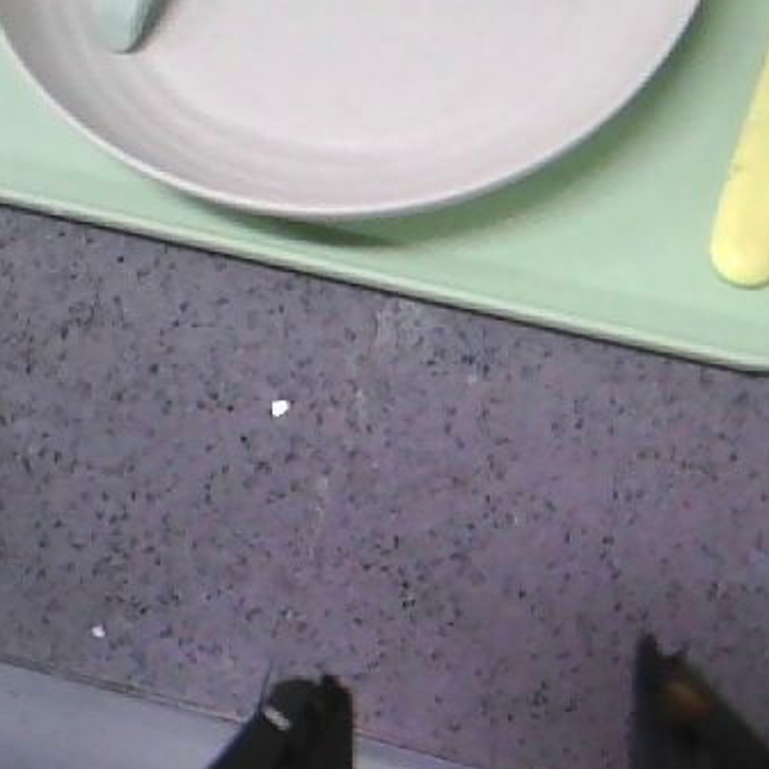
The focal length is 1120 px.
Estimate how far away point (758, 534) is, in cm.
31.1
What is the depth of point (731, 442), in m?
0.318
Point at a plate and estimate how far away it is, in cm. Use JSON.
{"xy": [330, 72], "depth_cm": 34.8}
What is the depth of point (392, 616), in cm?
30.7
